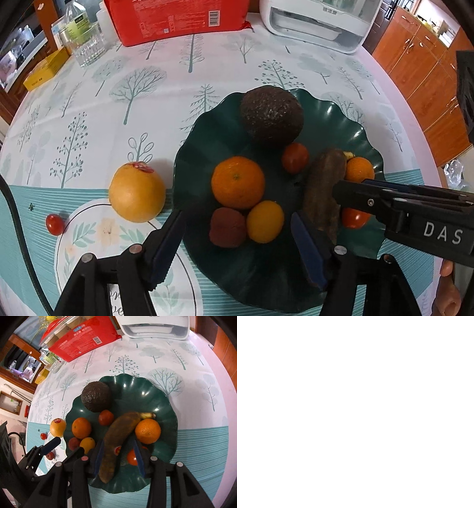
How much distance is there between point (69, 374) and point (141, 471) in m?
0.398

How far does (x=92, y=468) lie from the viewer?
6.8cm

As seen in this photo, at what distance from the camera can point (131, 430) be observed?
140 mm

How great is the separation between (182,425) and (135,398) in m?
0.106

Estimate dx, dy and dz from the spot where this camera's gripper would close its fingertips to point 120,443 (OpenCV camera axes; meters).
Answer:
(0.002, 0.004, 0.008)

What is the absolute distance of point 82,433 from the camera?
16.7cm

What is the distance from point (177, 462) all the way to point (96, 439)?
0.156 m

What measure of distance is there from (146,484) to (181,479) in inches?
3.51

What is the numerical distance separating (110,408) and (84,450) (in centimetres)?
9.7

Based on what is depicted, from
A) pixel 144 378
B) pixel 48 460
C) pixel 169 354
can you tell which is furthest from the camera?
pixel 48 460

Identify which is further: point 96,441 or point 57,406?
point 57,406

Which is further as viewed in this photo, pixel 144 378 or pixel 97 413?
pixel 97 413

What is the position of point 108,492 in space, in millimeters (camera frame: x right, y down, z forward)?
(-19, 140, 125)

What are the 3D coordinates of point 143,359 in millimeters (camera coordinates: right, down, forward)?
(67, -159, 202)

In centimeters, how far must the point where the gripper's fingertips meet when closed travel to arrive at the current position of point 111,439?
1.5

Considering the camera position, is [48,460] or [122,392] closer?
[122,392]

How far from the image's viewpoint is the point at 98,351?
0.284 metres

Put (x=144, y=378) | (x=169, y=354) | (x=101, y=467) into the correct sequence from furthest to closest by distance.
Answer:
1. (x=169, y=354)
2. (x=144, y=378)
3. (x=101, y=467)

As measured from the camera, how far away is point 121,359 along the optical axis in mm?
228

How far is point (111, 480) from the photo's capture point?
14.2cm

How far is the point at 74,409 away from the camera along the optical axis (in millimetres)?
206

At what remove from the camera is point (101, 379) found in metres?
0.192

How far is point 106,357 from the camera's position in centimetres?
25.2

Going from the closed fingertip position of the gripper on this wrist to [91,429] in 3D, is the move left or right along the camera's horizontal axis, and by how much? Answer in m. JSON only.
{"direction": "left", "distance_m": 0.058}

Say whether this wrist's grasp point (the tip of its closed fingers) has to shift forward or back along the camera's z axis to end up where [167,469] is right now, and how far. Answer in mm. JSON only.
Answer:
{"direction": "back", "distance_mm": 63}

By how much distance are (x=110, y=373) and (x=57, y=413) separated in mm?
225

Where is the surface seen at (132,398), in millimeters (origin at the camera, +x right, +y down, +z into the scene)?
(26, -38, 174)
